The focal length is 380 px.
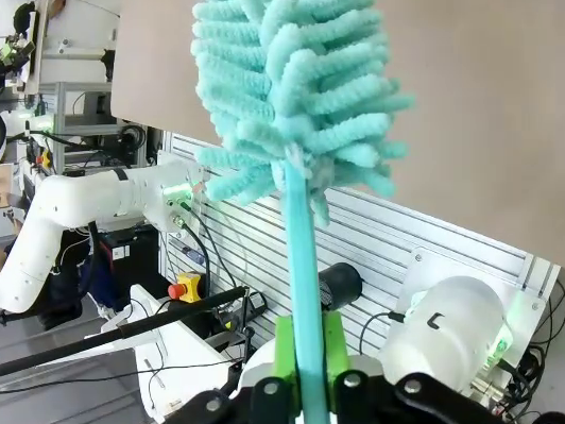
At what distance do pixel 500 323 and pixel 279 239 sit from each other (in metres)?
0.490

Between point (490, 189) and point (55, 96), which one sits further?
point (55, 96)

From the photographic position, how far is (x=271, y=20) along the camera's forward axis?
0.376ft

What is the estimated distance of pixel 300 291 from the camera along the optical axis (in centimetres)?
11.9

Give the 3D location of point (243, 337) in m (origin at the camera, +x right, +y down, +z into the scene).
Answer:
(-0.100, 0.316, 0.931)

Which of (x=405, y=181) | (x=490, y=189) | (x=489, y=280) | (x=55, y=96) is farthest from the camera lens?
(x=55, y=96)

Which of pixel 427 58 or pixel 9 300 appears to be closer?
pixel 427 58

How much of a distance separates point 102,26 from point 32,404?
3.642m

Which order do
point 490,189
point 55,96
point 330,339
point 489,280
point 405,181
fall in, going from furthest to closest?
point 55,96
point 489,280
point 405,181
point 490,189
point 330,339

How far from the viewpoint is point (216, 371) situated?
90.7cm

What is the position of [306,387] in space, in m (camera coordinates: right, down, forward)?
(0.007, 0.056, 0.113)

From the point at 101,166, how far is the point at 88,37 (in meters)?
2.045

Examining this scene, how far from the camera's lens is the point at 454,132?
1.357 feet

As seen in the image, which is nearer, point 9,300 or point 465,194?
point 465,194

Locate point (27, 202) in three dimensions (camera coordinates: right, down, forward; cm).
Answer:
(-198.7, -8.7, 251.9)

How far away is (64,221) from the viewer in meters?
0.758

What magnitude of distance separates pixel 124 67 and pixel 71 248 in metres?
1.909

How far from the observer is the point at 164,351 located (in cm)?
106.8

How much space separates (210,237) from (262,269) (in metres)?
0.162

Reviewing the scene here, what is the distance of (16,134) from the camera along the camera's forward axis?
1.901m

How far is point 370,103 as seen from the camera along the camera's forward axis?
12.6 centimetres

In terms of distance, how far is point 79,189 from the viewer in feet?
2.550

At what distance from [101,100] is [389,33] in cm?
260.6
